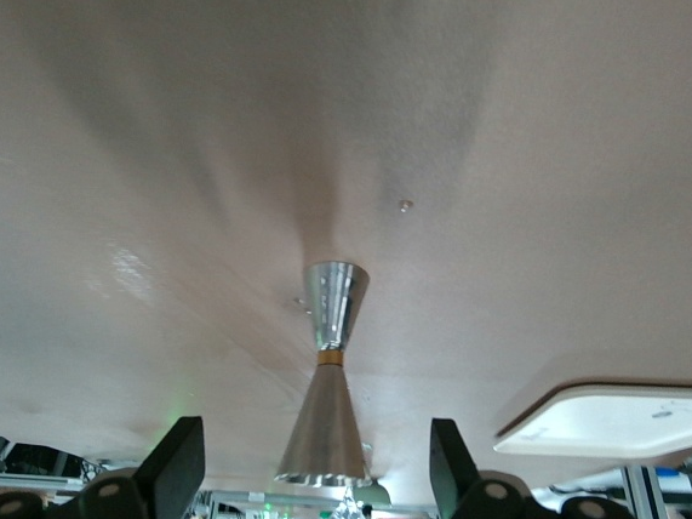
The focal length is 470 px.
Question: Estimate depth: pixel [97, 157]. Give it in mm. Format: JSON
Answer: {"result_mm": 206}

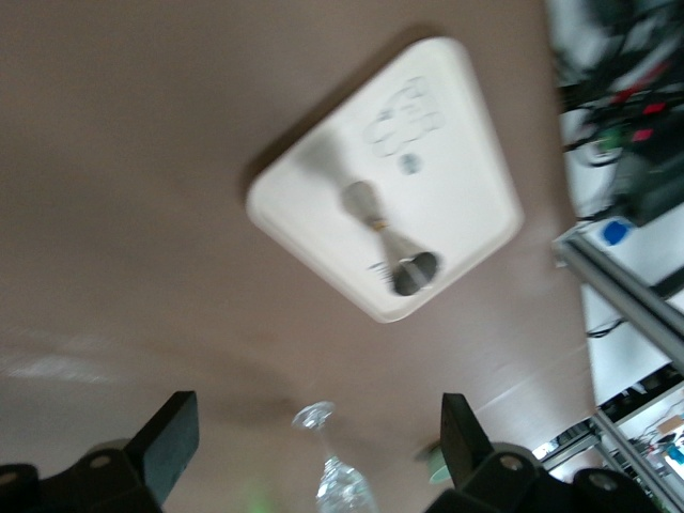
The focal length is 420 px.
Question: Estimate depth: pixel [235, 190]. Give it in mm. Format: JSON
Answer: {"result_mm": 353}

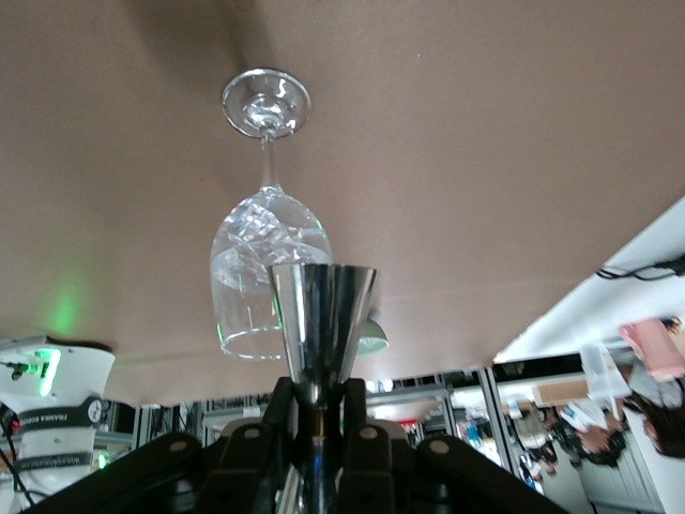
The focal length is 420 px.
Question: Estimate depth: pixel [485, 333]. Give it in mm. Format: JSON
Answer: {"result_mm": 1052}

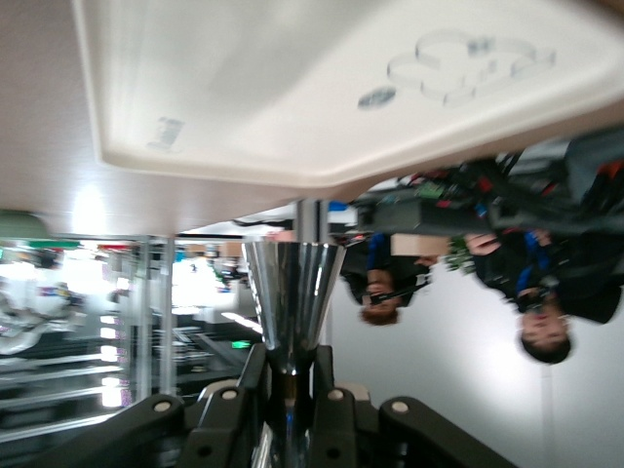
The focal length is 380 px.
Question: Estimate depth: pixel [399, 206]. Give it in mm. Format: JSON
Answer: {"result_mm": 531}

